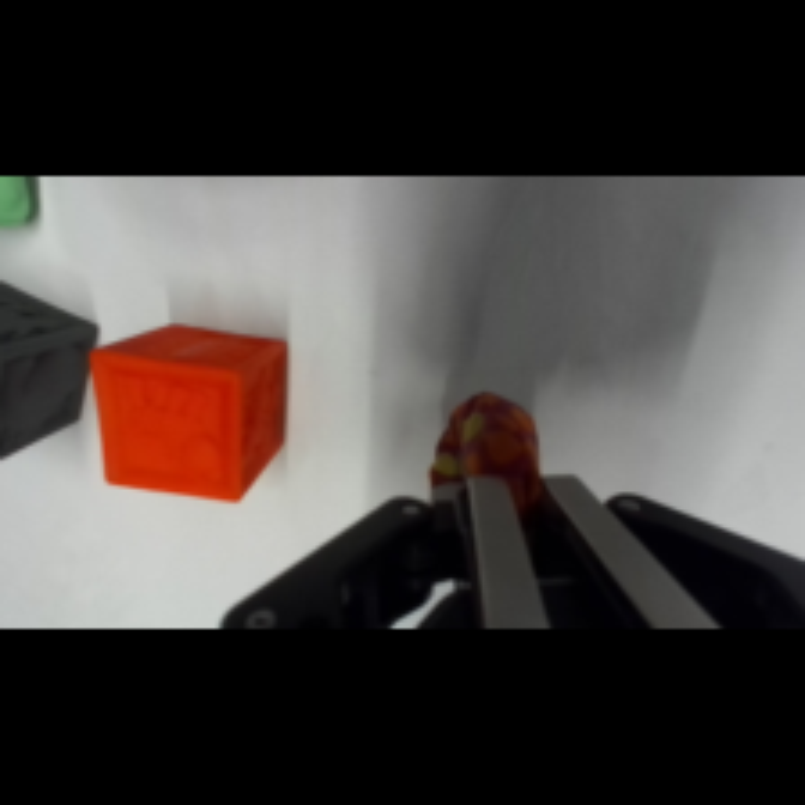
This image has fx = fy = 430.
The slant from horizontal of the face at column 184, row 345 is 86 deg.
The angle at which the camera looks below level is 70 deg.
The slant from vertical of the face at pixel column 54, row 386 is 3 deg.
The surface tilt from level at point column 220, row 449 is 1 deg.
